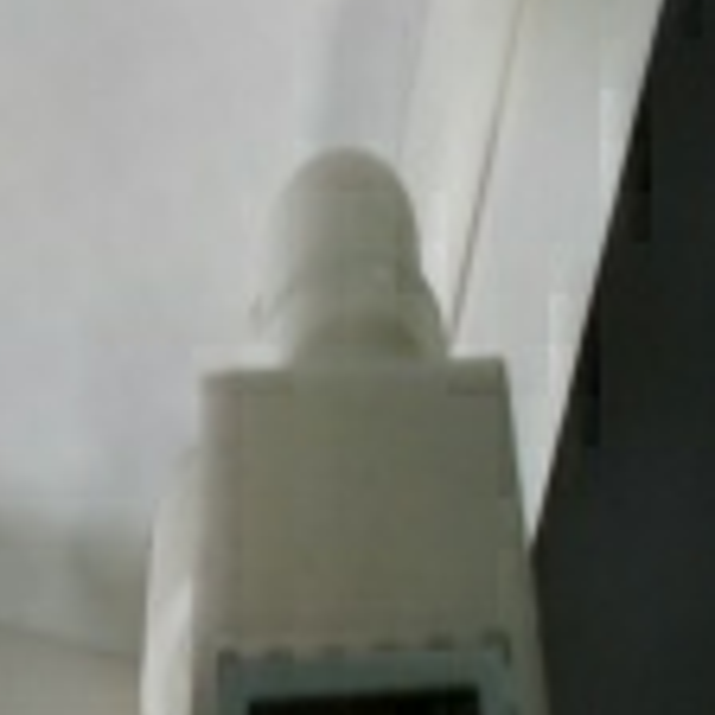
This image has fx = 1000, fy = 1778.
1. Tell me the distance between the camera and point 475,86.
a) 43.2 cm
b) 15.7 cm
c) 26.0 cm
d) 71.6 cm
b)
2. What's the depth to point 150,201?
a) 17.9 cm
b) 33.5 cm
a)
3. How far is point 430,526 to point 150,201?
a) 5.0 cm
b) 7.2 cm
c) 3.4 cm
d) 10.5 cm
d)
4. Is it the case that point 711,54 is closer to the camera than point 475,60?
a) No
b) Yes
a)
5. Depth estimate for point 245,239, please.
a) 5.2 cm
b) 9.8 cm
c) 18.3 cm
c)
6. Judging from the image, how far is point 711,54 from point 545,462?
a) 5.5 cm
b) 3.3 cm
a)
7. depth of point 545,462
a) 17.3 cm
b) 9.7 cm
a)
